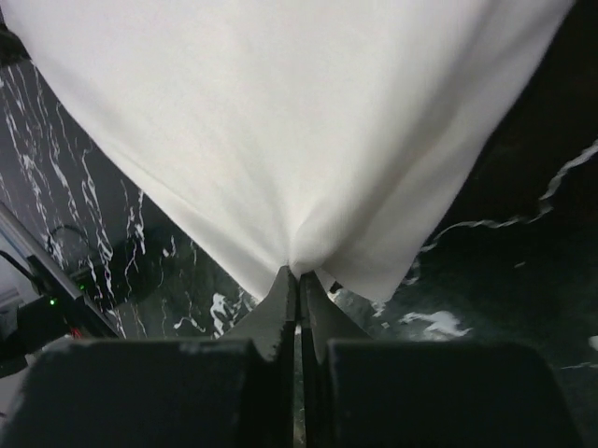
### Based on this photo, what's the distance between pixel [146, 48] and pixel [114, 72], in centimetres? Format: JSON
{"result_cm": 3.3}

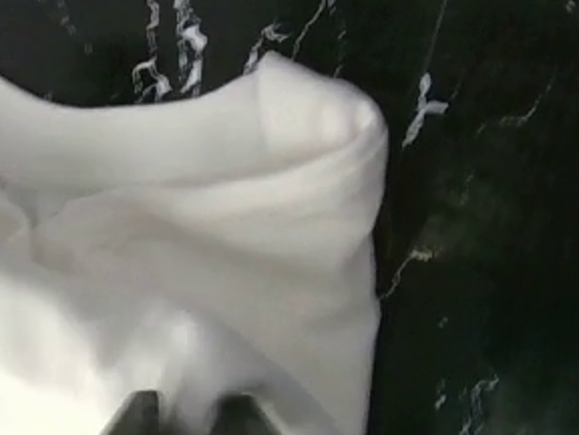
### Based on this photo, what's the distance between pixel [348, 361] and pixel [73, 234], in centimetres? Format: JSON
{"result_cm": 8.9}

